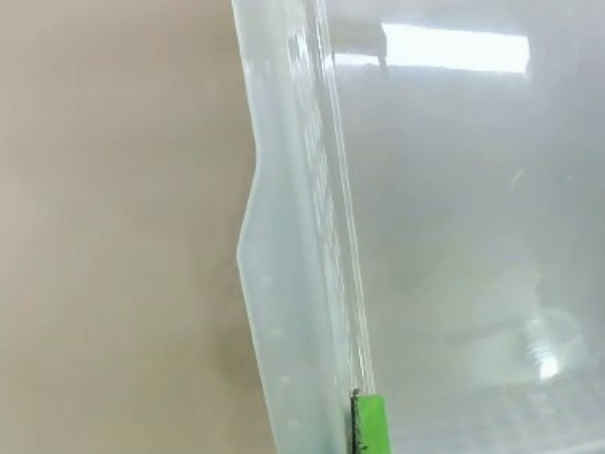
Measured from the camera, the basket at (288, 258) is 92 mm away.
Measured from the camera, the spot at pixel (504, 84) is 173 mm away.
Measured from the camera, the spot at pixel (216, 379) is 208 mm away.
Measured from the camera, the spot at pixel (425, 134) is 179 mm away.
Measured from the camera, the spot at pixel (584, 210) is 183 mm away.
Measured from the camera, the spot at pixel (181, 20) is 173 mm away.
